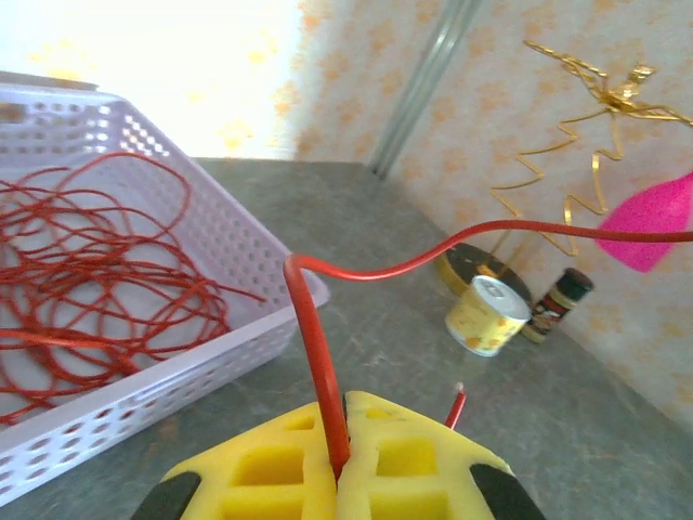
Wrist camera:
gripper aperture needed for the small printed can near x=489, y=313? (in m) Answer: My estimate is 0.069 meters.
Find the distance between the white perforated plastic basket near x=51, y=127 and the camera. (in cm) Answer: 41.6 centimeters or so.
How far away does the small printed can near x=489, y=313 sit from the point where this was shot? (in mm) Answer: 471 millimeters, roughly.
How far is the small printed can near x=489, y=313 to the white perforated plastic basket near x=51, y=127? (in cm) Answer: It's about 49.3 centimeters.
